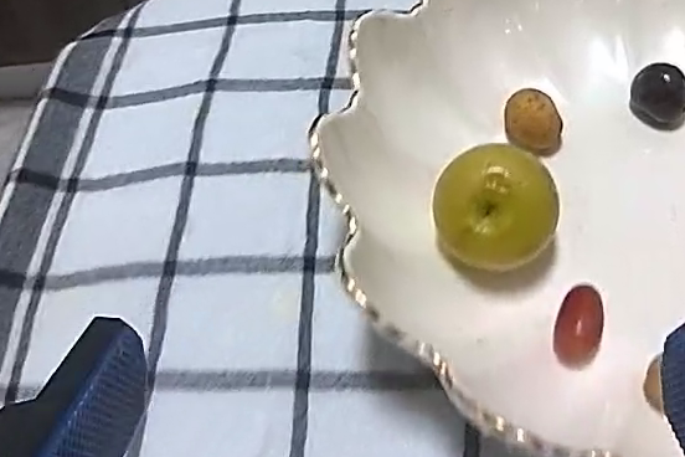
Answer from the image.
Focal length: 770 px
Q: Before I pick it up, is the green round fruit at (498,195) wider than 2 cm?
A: yep
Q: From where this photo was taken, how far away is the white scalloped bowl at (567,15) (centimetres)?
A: I'd say 36.6 cm.
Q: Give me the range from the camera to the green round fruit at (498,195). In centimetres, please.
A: Approximately 27.4 cm.
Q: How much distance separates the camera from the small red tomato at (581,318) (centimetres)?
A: Approximately 26.8 cm.
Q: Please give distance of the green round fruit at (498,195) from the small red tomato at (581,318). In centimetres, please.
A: About 5.5 cm apart.
